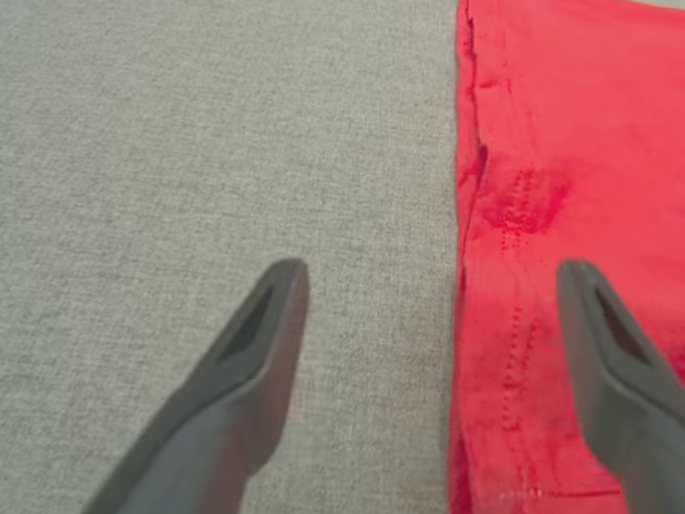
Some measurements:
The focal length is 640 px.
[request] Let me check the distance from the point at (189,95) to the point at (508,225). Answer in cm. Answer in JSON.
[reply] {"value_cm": 13.5}
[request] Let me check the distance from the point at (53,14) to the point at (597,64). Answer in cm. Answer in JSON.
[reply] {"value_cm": 25.3}
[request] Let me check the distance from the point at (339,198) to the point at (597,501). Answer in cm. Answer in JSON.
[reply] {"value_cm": 12.2}
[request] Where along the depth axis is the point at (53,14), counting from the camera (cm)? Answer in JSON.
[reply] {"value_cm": 29.9}
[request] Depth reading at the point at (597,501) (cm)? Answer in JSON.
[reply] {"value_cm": 14.0}
